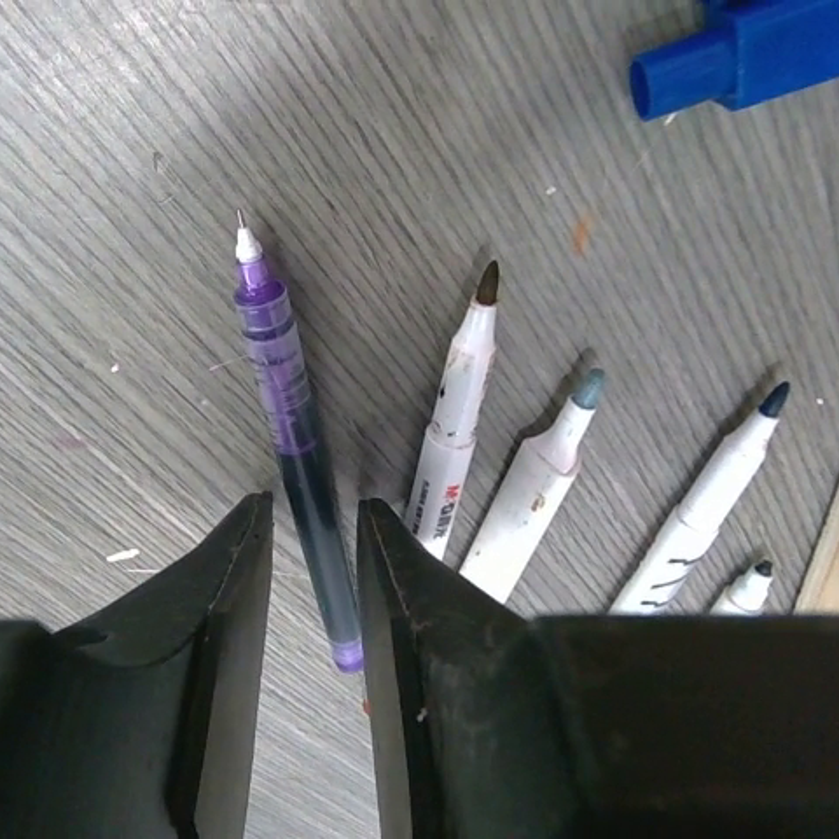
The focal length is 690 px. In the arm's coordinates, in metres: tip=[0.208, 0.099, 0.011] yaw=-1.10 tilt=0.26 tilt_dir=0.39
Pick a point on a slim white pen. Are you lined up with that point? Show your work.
Slim white pen: pixel (691, 528)
Spot straight below the gripper: (312, 509)
Offset right in the image ≈ 0.081 m
Offset up in the image ≈ -0.003 m
Image right, in the arm's axes = (cos(yaw), sin(yaw)) = (cos(-1.10), sin(-1.10)) = (0.454, -0.891)
Image up, in the arm's axes = (-sin(yaw), cos(yaw)) = (0.891, 0.454)
Move = offset right × image right + offset up × image up = 0.081 × (0.454, -0.891) + (-0.003) × (0.891, 0.454) = (0.034, -0.074) m
Target = tip + move = (0.208, 0.099) + (0.034, -0.074) = (0.242, 0.025) m
Length of the move = √(0.034² + (-0.074)²) = 0.081 m
Lined up (within 0.02 m)? 0.081 ≥ 0.02, so no
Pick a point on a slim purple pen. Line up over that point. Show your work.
Slim purple pen: pixel (264, 306)
Spot straight below the gripper: (312, 509)
Offset right in the image ≈ -0.008 m
Offset up in the image ≈ 0.051 m
Image right, in the arm's axes = (cos(yaw), sin(yaw)) = (cos(-1.10), sin(-1.10)) = (0.454, -0.891)
Image up, in the arm's axes = (-sin(yaw), cos(yaw)) = (0.891, 0.454)
Move = offset right × image right + offset up × image up = -0.008 × (0.454, -0.891) + 0.051 × (0.891, 0.454) = (0.042, 0.030) m
Target = tip + move = (0.208, 0.099) + (0.042, 0.030) = (0.250, 0.129) m
Length of the move = √(0.042² + 0.030²) = 0.052 m
Lined up to begin with (within 0.02 m)? 0.052 ≥ 0.02, so no
